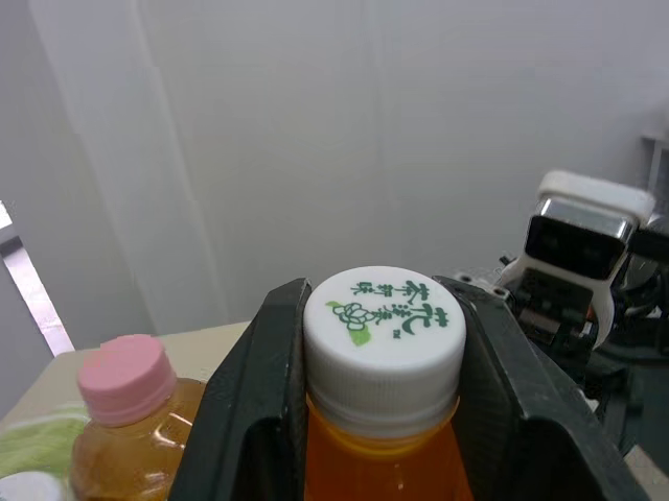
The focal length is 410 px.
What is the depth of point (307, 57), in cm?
85.7
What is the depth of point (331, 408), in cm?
7.4
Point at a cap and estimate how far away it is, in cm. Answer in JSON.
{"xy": [384, 328], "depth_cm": 7.4}
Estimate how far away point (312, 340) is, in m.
0.074
